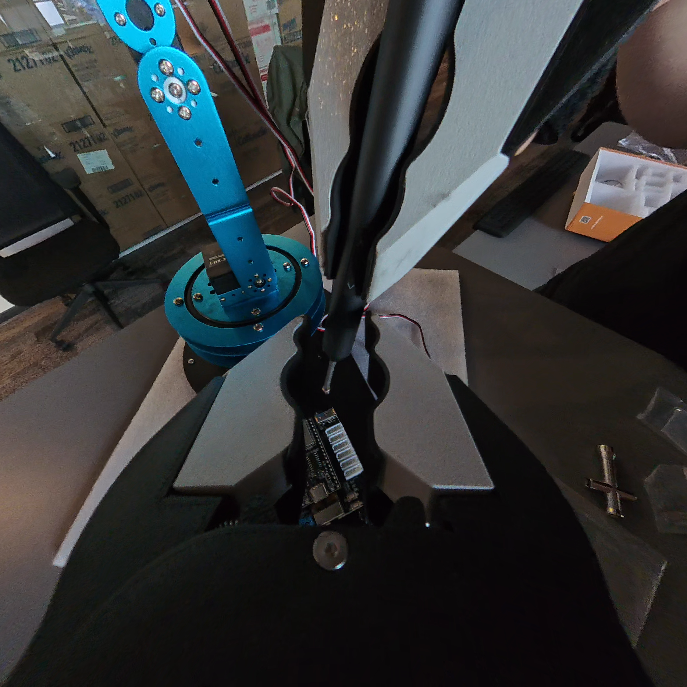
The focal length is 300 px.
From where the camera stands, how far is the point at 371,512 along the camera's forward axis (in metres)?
0.185

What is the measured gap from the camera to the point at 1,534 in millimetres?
210

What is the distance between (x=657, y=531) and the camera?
191mm

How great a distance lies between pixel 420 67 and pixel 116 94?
2.452 m

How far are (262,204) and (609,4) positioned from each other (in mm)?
2666

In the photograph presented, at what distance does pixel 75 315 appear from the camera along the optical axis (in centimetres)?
180.4

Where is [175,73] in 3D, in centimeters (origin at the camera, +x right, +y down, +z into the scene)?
(-6.5, -10.4, 11.4)

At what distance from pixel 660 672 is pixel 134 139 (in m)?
2.654

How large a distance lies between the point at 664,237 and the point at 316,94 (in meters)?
0.361

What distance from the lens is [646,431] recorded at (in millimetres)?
225

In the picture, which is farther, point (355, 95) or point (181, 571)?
point (355, 95)

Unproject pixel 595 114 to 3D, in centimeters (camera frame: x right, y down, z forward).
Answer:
(153.5, -139.3, 182.7)

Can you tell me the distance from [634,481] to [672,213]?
0.853 feet

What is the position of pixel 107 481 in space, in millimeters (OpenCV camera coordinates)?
(-180, 106, 224)

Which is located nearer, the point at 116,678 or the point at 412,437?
the point at 116,678

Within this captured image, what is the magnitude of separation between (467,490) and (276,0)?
3011 millimetres

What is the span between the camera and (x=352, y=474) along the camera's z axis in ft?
0.621

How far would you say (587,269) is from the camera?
0.370 m

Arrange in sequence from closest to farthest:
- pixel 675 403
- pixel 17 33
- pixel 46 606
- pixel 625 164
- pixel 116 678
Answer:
pixel 116 678
pixel 46 606
pixel 675 403
pixel 625 164
pixel 17 33

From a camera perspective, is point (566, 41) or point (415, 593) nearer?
point (415, 593)

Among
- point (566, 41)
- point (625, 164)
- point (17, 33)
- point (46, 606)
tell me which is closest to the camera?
point (566, 41)

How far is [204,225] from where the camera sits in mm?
2277

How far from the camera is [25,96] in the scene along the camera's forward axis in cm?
143.8
